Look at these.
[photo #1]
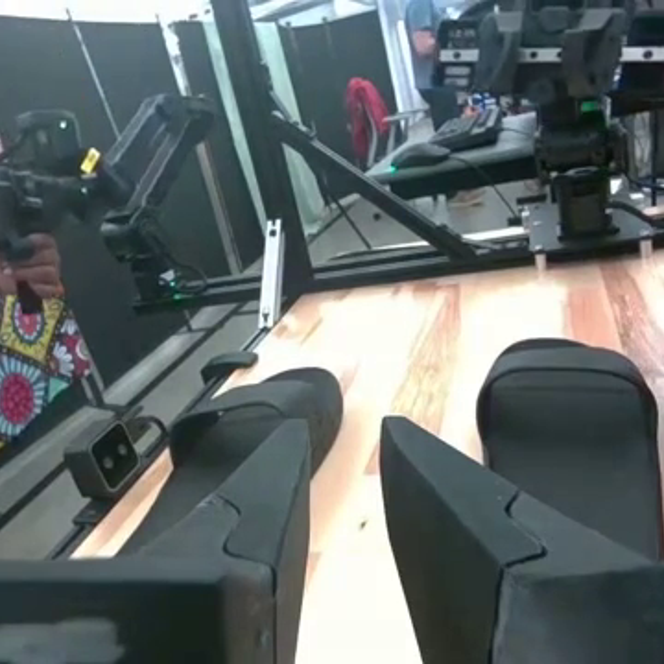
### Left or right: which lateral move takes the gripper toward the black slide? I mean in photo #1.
right

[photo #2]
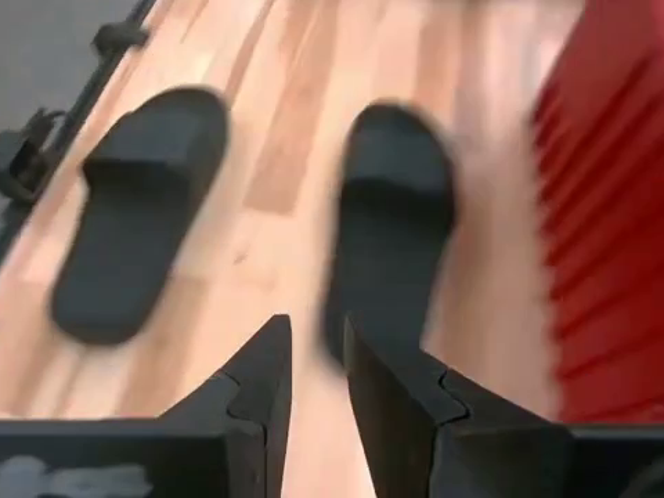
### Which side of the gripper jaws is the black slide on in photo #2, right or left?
left

